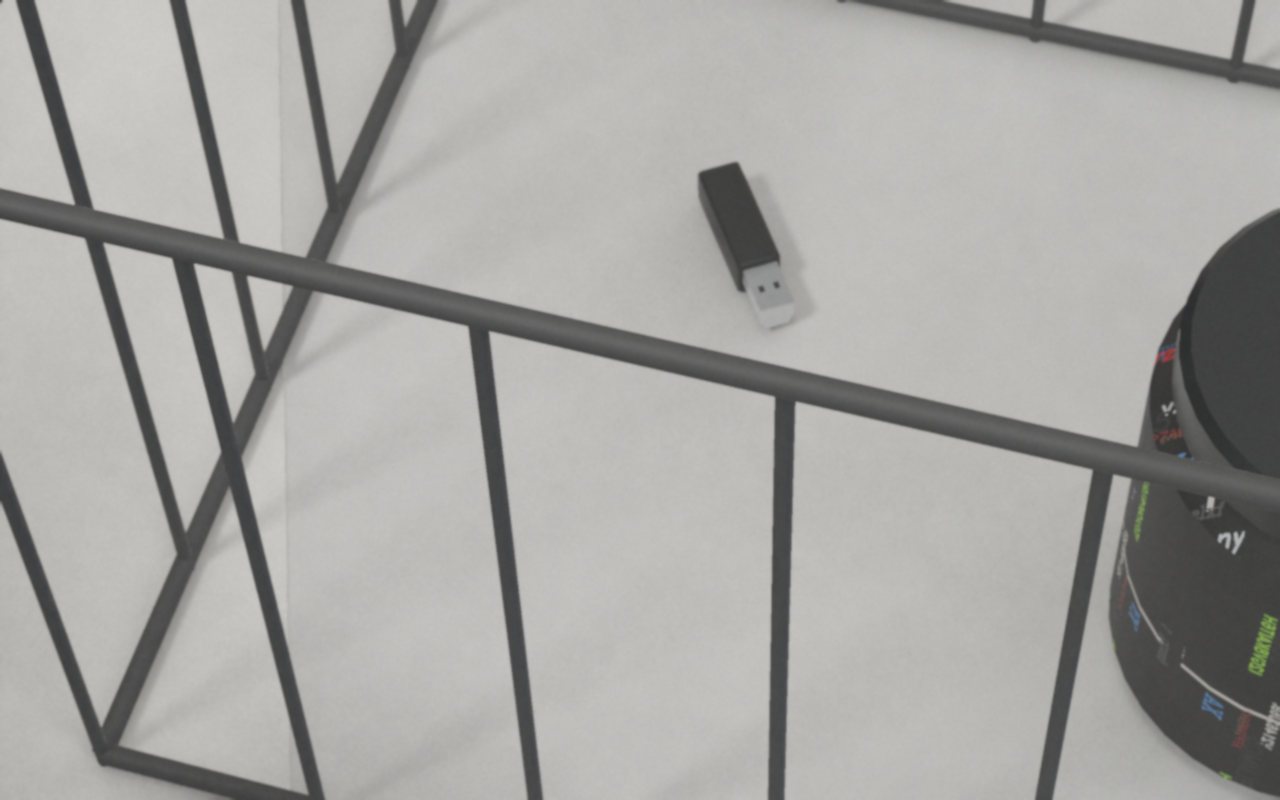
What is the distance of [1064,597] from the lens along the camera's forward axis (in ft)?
2.171

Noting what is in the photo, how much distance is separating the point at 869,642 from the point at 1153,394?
0.099m

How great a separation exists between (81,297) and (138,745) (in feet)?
0.381

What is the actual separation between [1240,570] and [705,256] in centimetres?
18.2

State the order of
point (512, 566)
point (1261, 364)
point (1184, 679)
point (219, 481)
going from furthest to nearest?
point (219, 481)
point (1184, 679)
point (1261, 364)
point (512, 566)

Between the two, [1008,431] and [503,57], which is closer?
[1008,431]

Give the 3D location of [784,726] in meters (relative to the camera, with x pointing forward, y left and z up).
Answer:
(0.545, -0.025, -0.057)

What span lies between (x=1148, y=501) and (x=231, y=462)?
0.180m

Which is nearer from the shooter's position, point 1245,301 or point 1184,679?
point 1245,301

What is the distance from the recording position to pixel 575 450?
68.5cm

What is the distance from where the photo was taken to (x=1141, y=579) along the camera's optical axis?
2.010 ft

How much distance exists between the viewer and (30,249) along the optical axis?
71.9 centimetres

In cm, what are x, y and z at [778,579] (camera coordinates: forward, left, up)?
(50.2, -2.2, -2.9)

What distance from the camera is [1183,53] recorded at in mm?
735

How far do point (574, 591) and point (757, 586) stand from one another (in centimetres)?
3.9

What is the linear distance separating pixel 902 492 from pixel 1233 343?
0.401 feet

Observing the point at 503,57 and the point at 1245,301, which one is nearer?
the point at 1245,301

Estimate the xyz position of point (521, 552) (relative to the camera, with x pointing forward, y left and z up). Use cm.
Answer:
(67.1, 2.5, -3.3)

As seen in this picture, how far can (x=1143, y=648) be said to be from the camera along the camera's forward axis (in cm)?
62.5

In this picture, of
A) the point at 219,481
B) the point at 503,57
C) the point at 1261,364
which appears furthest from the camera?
the point at 503,57

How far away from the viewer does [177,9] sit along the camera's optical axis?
23.10 inches

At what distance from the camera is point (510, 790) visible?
640mm

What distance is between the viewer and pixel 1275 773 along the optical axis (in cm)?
62.0
